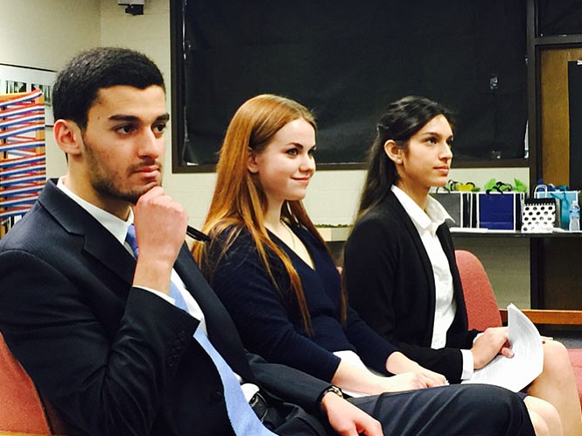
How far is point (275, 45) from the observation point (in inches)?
230

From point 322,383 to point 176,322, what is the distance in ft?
1.49

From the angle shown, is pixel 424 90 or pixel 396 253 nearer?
pixel 396 253

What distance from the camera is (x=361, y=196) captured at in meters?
2.52

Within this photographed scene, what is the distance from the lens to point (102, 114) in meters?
1.44

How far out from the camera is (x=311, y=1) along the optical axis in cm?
576

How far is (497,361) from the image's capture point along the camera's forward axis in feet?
7.52

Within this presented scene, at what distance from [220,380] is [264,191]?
0.70 m

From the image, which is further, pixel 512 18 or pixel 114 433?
pixel 512 18

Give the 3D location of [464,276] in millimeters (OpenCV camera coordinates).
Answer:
(580, 195, 2802)

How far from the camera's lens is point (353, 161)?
5738mm

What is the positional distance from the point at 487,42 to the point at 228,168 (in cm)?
384

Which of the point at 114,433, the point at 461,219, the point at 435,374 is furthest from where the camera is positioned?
the point at 461,219

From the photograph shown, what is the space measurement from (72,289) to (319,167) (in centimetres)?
448

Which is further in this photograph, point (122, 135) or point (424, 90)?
point (424, 90)

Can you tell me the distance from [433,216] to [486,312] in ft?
1.74

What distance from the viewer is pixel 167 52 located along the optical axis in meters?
6.07

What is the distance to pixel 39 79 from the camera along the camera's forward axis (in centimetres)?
574

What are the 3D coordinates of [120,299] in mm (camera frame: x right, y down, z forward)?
(-288, 138, 1413)

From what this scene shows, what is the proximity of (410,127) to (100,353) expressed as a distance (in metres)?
1.40

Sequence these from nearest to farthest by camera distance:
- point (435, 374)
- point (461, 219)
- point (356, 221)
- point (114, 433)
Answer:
point (114, 433), point (435, 374), point (356, 221), point (461, 219)

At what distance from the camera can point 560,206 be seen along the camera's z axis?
5073 millimetres

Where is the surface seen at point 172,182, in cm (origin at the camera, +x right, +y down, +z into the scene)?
(-86, -26, 608)
